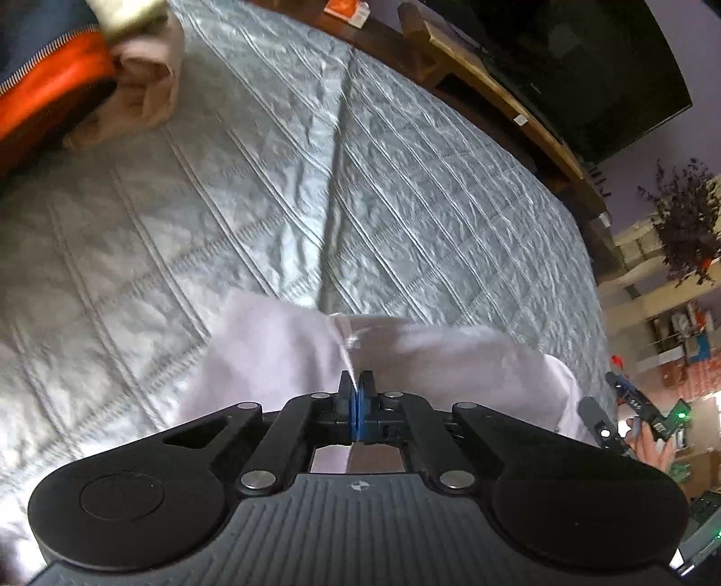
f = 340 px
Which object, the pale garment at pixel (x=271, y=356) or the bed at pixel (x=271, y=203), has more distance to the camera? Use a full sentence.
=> Between the pale garment at pixel (x=271, y=356) and the bed at pixel (x=271, y=203), the more distant from the lens is the bed.
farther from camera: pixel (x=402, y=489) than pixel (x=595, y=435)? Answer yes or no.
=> no
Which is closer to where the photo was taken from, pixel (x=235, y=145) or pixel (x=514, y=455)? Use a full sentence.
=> The nearer to the camera, of pixel (x=235, y=145) and pixel (x=514, y=455), is pixel (x=514, y=455).
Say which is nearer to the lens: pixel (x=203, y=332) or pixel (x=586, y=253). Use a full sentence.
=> Comparing pixel (x=203, y=332) and pixel (x=586, y=253), the smaller distance from the camera belongs to pixel (x=203, y=332).
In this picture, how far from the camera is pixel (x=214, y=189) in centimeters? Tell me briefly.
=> The camera's distance to pixel (x=214, y=189) comes out to 20.7 centimetres.
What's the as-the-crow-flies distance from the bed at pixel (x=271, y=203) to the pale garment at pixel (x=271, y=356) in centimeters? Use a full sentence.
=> The vector from the bed at pixel (x=271, y=203) to the pale garment at pixel (x=271, y=356) has a length of 11.0 centimetres.
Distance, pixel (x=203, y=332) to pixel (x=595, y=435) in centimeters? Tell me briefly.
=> The distance from pixel (x=203, y=332) to pixel (x=595, y=435) is 28.1 centimetres.
